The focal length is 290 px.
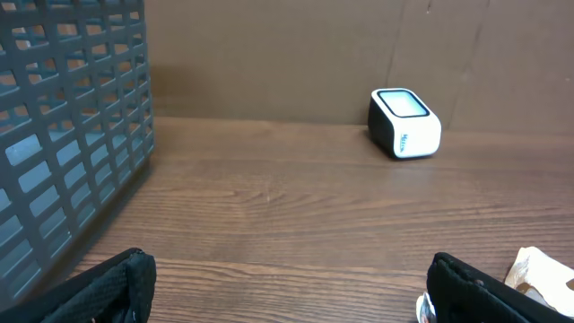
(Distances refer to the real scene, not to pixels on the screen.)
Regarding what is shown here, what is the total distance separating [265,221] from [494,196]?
324mm

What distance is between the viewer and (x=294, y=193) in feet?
1.325

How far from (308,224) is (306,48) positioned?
35.5 centimetres

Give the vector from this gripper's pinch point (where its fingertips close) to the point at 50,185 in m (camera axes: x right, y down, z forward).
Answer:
(-0.186, -0.016, 0.132)

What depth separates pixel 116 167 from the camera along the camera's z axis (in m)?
0.325

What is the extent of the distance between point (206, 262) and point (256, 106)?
391mm

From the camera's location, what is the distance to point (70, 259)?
284 mm

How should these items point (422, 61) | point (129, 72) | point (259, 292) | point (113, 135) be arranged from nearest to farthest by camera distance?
point (259, 292), point (113, 135), point (129, 72), point (422, 61)

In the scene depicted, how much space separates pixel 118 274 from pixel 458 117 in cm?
67.2

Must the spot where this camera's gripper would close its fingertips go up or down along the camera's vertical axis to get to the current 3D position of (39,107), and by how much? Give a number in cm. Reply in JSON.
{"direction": "up", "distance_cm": 7.4}

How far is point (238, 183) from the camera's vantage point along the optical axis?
41.9 cm

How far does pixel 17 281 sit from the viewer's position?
21.3 cm

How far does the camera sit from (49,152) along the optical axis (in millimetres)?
225

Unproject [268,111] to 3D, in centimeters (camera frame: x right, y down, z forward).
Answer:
(-4.2, -10.8, 62.3)

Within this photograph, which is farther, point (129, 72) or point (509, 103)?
point (509, 103)

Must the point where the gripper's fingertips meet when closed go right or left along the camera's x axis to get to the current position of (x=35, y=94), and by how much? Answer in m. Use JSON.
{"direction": "left", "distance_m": 0.183}

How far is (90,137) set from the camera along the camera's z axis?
0.281 meters

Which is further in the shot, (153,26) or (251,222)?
(153,26)

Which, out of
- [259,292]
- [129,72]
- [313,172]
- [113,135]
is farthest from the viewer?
[313,172]

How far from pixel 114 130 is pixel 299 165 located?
0.259 metres

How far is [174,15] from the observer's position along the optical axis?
0.540 m

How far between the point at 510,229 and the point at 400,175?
0.152 meters

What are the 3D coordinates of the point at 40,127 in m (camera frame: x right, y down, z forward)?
(-0.185, -0.026, 0.216)

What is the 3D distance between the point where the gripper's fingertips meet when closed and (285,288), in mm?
198

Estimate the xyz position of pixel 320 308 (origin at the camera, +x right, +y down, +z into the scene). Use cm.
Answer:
(2.9, 13.0, 25.8)

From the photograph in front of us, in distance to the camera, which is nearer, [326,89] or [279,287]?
[279,287]

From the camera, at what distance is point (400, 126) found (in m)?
0.465
